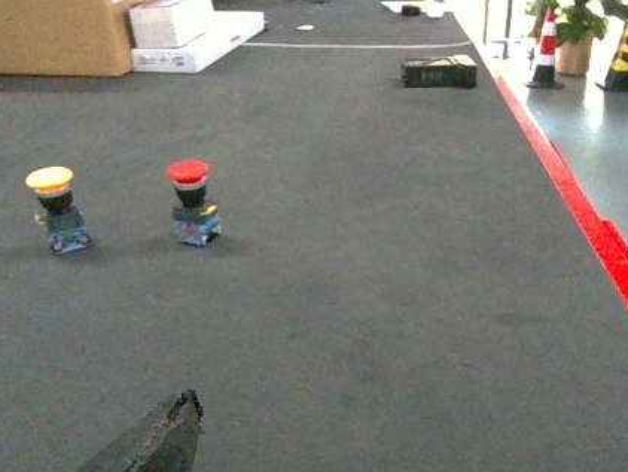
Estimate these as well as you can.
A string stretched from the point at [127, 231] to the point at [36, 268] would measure 9.6 centimeters.
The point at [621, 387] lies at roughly 40.0 centimeters from the camera.
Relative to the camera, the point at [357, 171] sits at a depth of 79.4 centimeters.
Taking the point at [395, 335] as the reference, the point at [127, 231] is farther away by 18.3 centimeters.
